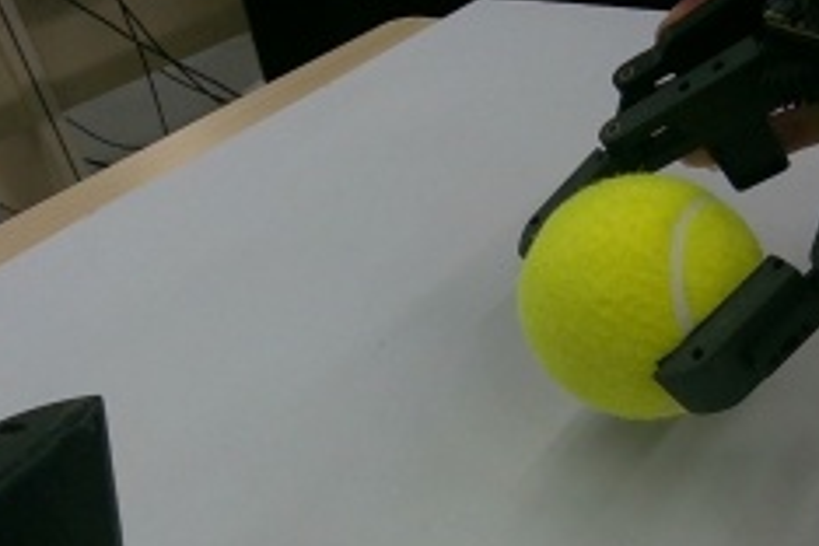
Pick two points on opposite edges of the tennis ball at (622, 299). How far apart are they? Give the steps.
Physical size ≈ 6.4 cm
Edge pixels: (575, 394), (683, 178)
Size in the image = sqrt((683 - 575)^2 + (394 - 178)^2) = 241 px
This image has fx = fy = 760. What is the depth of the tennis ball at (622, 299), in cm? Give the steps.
Depth = focal length * physical size / size in the image = 760 * 6.4 / 241 = 20.2 cm
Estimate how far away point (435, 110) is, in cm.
50.7
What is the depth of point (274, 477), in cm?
26.7
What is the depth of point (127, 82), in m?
1.301
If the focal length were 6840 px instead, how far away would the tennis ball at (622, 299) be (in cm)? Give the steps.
Depth = focal length * physical size / size in the image = 6840 * 6.4 / 241 = 181.6 cm
